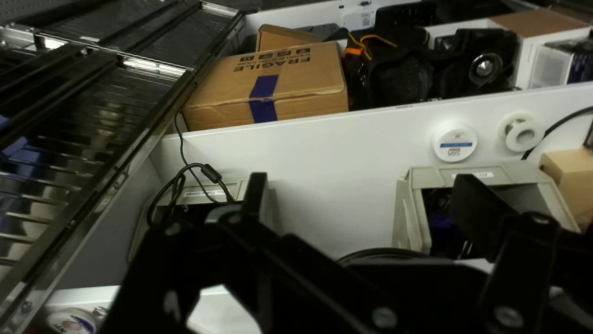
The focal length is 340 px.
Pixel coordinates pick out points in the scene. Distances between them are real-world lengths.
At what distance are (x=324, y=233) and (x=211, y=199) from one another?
0.858ft

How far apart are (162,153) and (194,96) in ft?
0.510

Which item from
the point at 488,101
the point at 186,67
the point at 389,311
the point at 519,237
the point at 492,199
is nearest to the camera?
the point at 389,311

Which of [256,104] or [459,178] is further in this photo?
[256,104]

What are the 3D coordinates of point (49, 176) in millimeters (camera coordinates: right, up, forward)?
(-332, -10, 455)

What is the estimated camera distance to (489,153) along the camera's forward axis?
1.976 feet

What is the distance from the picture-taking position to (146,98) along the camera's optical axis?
0.658 m

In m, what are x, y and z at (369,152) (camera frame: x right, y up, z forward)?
(0.132, 0.028, 0.619)

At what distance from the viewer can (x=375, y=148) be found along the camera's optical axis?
613 millimetres

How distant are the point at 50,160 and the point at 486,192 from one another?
54.9cm

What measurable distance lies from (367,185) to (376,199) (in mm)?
40

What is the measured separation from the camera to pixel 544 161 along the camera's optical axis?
0.598 meters

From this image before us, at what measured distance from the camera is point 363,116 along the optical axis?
58.3cm

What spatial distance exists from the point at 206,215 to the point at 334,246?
0.979 ft

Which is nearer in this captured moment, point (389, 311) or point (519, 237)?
point (389, 311)

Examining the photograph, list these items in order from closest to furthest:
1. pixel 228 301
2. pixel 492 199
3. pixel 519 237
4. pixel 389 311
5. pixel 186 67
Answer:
pixel 389 311, pixel 519 237, pixel 492 199, pixel 228 301, pixel 186 67

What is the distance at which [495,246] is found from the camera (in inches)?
5.04

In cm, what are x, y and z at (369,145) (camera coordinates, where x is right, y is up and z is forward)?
(12.8, 4.0, 61.1)

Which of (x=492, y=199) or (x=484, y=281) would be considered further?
(x=492, y=199)

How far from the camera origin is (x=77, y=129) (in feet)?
1.809

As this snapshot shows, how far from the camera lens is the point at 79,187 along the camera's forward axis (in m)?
0.447

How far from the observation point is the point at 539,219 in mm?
115

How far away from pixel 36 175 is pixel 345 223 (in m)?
0.529
